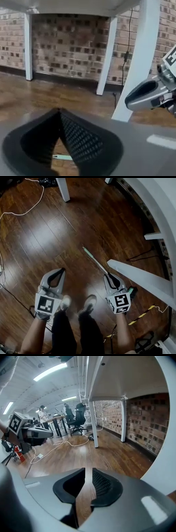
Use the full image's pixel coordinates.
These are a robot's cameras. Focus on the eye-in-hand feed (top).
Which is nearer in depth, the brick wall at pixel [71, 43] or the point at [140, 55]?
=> The point at [140, 55]
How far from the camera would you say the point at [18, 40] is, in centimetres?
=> 76.1 cm
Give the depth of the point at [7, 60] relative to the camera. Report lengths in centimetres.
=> 86.1 cm
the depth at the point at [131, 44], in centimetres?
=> 85.1 cm
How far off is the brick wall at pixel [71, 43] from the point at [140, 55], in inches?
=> 26.2 in
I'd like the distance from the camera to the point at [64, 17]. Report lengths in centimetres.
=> 69.4 cm
